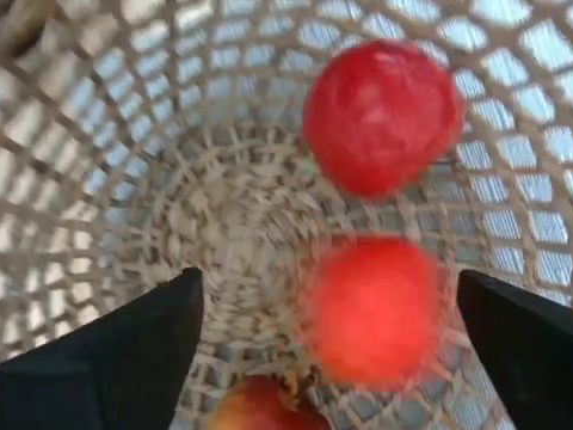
The distance from the camera to the blurred apple at pixel (373,307) comes out to 0.163 m.
Pixel (371,186) sits 0.182 m from the camera.
The actual distance between pixel (371,186) and the blurred apple at pixel (373,307) is close to 0.056 m.
Of pixel (468,324) and pixel (318,19), the one nearer the lens is pixel (468,324).
Along the camera's viewing axis, pixel (241,366) is 0.248 m out.
Pixel (271,345) lies at roughly 0.244 m from the camera.
Pixel (78,45) has a depth from the camera of 0.176 m.
A string stretched from pixel (468,324) to pixel (318,19) would measure 0.175 m.
